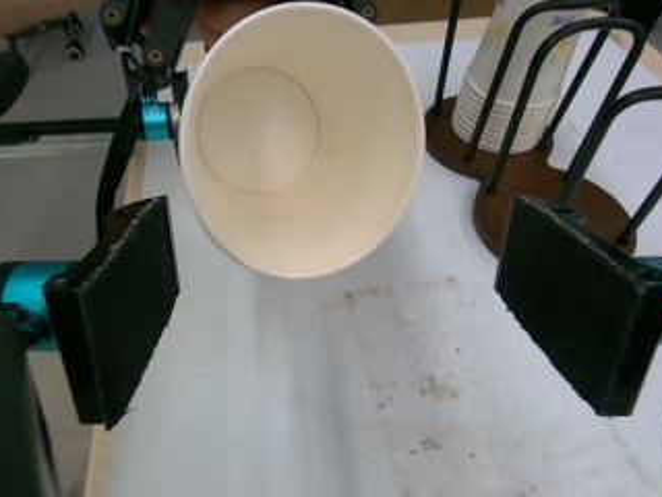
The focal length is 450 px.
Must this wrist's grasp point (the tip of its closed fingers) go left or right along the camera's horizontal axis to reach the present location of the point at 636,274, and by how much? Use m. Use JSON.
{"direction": "right", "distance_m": 0.046}

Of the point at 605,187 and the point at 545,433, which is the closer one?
the point at 545,433

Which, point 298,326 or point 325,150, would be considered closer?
point 325,150

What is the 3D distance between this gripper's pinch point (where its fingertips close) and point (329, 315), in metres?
0.171

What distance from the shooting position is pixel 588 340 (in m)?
0.082

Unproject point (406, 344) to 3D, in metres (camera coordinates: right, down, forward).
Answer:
(0.044, 0.057, 0.269)

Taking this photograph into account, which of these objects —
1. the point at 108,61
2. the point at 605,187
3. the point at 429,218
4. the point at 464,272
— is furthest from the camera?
the point at 108,61

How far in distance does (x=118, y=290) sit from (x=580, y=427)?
252 millimetres

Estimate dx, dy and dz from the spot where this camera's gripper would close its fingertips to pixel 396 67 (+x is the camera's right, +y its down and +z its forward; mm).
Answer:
(17, -57, 14)

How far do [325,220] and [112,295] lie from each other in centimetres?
9.6

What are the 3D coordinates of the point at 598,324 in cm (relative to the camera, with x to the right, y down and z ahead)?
(4.6, 1.3, 8.0)

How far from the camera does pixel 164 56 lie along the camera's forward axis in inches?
6.70

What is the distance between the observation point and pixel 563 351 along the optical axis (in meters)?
0.090

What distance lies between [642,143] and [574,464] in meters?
0.297

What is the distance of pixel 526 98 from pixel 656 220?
0.154 metres

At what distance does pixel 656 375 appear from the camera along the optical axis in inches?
10.41

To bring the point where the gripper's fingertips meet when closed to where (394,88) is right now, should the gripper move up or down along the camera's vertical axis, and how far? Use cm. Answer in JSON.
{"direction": "up", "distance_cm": 5.3}

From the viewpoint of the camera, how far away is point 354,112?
0.159 meters

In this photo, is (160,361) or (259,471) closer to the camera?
(259,471)

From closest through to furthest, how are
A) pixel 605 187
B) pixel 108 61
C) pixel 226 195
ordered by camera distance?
pixel 226 195, pixel 605 187, pixel 108 61

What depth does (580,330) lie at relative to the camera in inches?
3.34

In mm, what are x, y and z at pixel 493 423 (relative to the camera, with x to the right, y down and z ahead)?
(85, 92, 242)

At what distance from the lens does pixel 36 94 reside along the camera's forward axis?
5.266 ft

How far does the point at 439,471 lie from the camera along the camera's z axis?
0.226m

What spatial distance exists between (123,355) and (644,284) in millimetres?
84

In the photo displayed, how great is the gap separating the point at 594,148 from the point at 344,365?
17.4cm

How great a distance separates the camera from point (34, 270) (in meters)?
0.076
